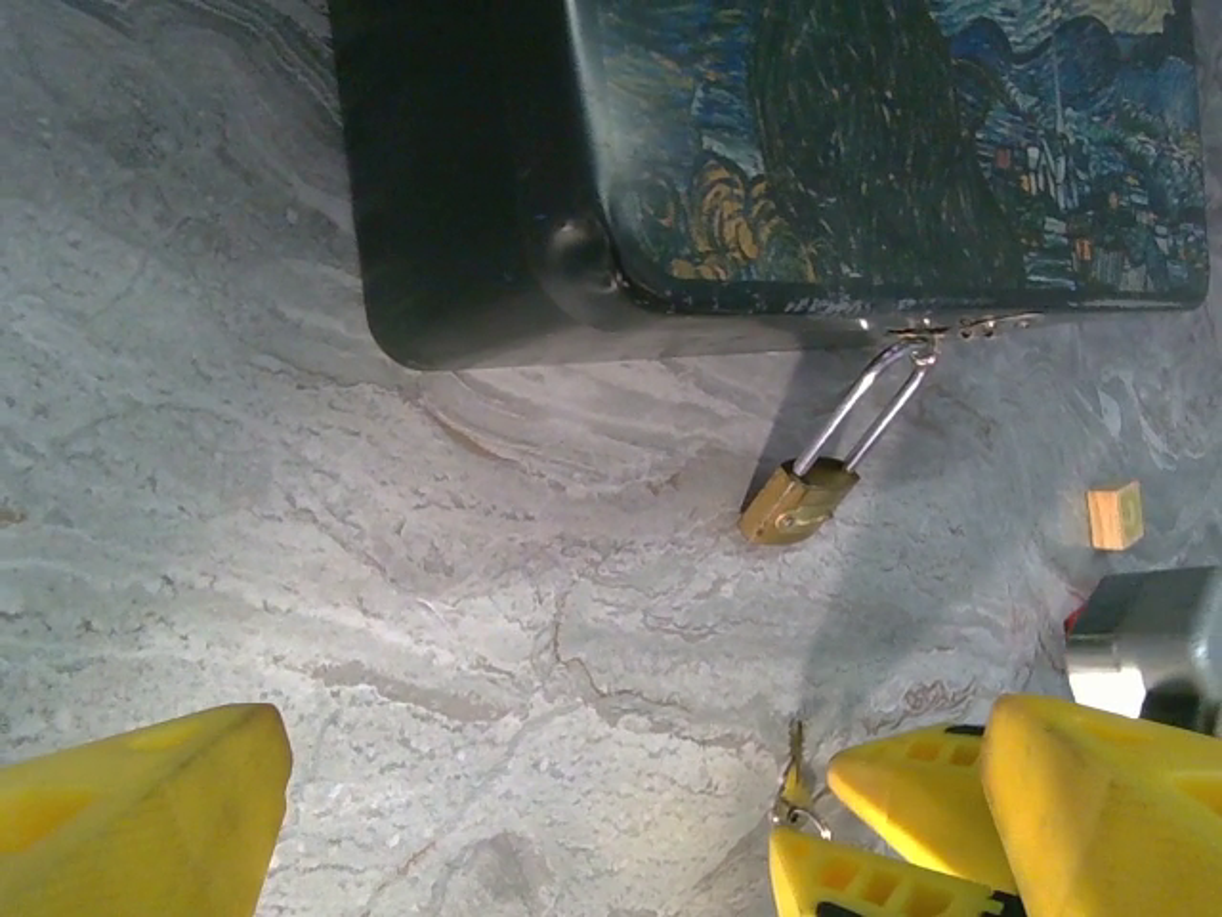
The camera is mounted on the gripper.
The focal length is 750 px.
1. Quick check: width of the small tan block? [cm] A rough figure will do. Tell me briefly.
The small tan block measures 3 cm across.
2. Estimate the distance from the camera to the brass padlock. [cm] A rough figure will do. Tell me briefly.
The depth of the brass padlock is 21 cm.
3. Please tell me the depth of the painted box as seen from the camera. [cm] A rough figure will do. Use a full sentence.
The camera sees the painted box at a depth of 12 cm.
4. Could you check which is nearer to the camera, the key or the small tan block? Use a full sentence.
Of the key and the small tan block, the one in front from the camera's view is the key.
5. How far would I have to move to get from the key at (x=795, y=761) to the small tan block at (x=1114, y=514) in a straight line? [cm] A rough figure will do. Use a full sentence.
Measured in 3D, the distance from the key to the small tan block is 24 cm.
6. Estimate the distance that separates the painted box at (x=860, y=153) and the brass padlock at (x=799, y=501). [cm] A rough figure will do. Use a full sentence.
Measured point to point, the painted box and the brass padlock are 11 cm apart.
